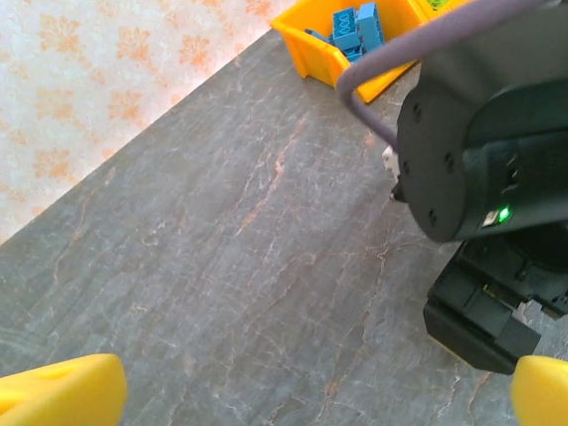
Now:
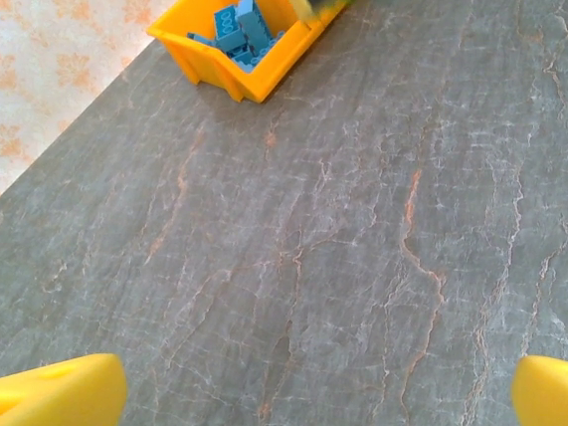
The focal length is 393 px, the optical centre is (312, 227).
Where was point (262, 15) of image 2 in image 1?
[379, 21]
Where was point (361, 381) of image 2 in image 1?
[430, 382]
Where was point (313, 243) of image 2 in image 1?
[400, 243]
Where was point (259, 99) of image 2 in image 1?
[365, 99]
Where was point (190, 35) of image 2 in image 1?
[308, 31]
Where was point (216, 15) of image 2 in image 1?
[335, 15]
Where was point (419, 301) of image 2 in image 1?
hidden
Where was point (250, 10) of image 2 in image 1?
[371, 15]
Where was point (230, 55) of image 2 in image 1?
[344, 54]
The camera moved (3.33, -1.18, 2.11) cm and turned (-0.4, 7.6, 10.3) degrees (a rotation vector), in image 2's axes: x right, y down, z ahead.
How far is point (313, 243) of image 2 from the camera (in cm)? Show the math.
Same point in image 1: (400, 243)
Lens distortion: small
Corrected for the turn = (400, 243) rotated by (0.4, -7.6, -10.3) degrees = (348, 229)
Disparity in x = 348 - 313 = 35 px
Pixels from centre = 348 - 312 = 36 px
Depth = (focal length · move right - pixels from centre · move ahead) / disparity = (393 · 3.33 - 36 · 2.11) / 35 = (1308.69 - 75.96) / 35 = 1232.73 / 35 = 35.2 cm
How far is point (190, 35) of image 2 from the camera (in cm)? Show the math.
Same point in image 1: (308, 31)
Lens distortion: small
Corrected for the turn = (308, 31) rotated by (0.4, -7.6, -10.3) degrees = (220, 33)
Disparity in x = 220 - 190 = 30 px
Pixels from centre = 220 - 312 = -92 px
Depth = (focal length · move right - pixels from centre · move ahead) / disparity = (393 · 3.33 - (-92) · 2.11) / 30 = (1308.69 - (-194.12)) / 30 = 1502.81 / 30 = 50.1 cm
